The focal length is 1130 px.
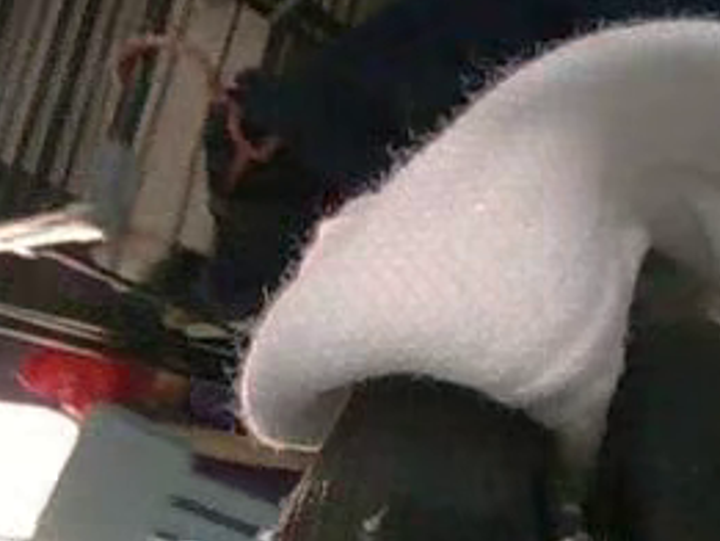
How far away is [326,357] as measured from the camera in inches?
2.67

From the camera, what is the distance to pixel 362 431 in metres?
0.063

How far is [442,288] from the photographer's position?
65 millimetres

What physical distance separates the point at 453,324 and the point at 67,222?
2.560ft

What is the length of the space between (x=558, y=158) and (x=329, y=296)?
0.016 metres

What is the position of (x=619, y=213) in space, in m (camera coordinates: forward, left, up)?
(0.069, -0.016, 0.004)

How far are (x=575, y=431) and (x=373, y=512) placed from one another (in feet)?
0.045

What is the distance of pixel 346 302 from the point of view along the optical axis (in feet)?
0.224

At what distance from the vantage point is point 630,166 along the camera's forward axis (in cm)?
6.9

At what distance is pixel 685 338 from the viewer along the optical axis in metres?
0.066

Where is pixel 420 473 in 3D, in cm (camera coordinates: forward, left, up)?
(6.0, -0.3, -1.1)

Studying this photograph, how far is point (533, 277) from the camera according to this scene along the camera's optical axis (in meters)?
0.064

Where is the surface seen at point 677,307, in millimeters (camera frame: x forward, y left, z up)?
(70, -20, -2)

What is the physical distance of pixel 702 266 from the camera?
0.072 meters

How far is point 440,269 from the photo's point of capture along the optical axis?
6.6cm
